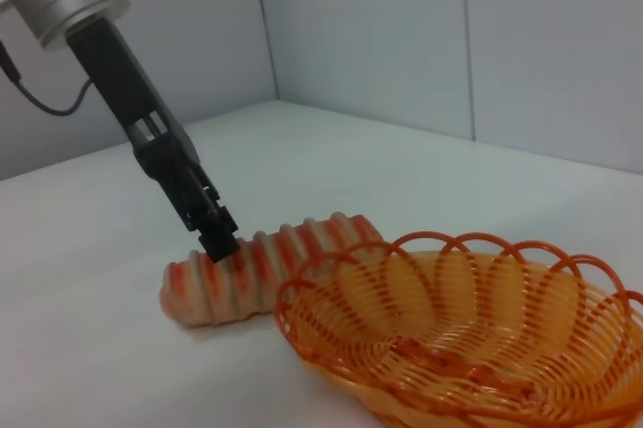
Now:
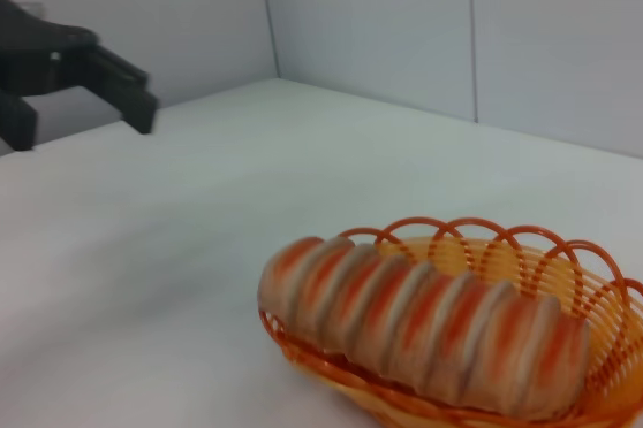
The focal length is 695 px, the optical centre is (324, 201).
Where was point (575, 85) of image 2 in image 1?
[571, 105]
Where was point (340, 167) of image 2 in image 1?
[342, 184]
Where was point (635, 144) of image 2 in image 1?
[630, 162]
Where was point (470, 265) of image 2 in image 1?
[477, 278]
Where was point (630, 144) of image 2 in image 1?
[625, 162]
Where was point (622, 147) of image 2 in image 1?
[617, 166]
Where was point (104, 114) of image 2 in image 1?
[110, 132]
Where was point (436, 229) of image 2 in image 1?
[443, 243]
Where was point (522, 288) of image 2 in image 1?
[527, 301]
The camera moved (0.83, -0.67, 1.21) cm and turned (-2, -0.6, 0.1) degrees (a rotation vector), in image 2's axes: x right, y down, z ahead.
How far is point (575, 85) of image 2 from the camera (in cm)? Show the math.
In image 1: (571, 105)
Lens distortion: small
With the camera's turn undone = (571, 105) rotated by (2, 0.6, -0.1) degrees = (580, 79)
Parallax in y = 79 − 85 = -6 px, too small to triangulate
Depth ≈ 57.2 cm
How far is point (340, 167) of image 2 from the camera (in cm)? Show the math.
In image 1: (342, 184)
Lens distortion: small
With the camera's turn undone = (342, 184) rotated by (2, 0.6, -0.1) degrees = (349, 160)
Parallax in x = 349 − 340 = 9 px, too small to triangulate
Depth ≈ 63.0 cm
